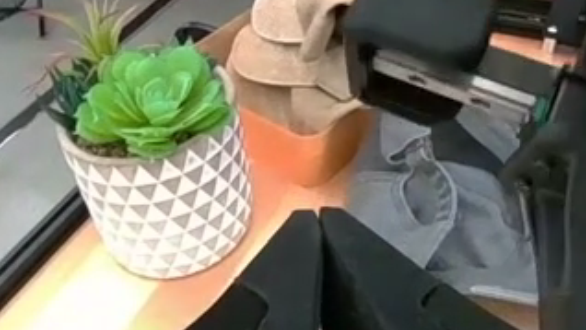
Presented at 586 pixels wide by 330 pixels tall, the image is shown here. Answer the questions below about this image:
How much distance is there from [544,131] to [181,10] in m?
2.527

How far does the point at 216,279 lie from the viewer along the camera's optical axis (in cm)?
46.7

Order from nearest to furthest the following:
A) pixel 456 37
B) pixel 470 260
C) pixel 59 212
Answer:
pixel 456 37 < pixel 470 260 < pixel 59 212

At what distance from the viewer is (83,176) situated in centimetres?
41.1

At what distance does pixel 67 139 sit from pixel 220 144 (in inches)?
4.19

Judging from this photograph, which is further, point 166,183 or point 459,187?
point 459,187

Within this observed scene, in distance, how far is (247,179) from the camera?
1.569 ft

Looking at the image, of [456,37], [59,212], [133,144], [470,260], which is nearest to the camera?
[456,37]

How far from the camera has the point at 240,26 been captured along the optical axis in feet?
2.039

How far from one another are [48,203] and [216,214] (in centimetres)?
147.4

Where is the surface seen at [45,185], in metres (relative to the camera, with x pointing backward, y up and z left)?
(-1.817, -0.063, 0.773)

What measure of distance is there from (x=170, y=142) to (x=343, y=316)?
0.318m

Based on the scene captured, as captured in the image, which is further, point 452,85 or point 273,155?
point 273,155

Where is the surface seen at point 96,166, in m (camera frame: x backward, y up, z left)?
(-0.394, -0.001, 0.132)

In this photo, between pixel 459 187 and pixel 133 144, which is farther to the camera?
pixel 459 187

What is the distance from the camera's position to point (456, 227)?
45.3cm

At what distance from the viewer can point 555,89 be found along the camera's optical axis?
6.81 inches

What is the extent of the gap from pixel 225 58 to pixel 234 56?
1.7 centimetres

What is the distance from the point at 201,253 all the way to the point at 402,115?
0.274m

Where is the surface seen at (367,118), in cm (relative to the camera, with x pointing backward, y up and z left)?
(-51.5, 4.0, -6.3)

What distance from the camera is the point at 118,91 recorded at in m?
0.387

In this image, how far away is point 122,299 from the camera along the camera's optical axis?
458mm

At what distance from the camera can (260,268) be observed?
0.079 metres
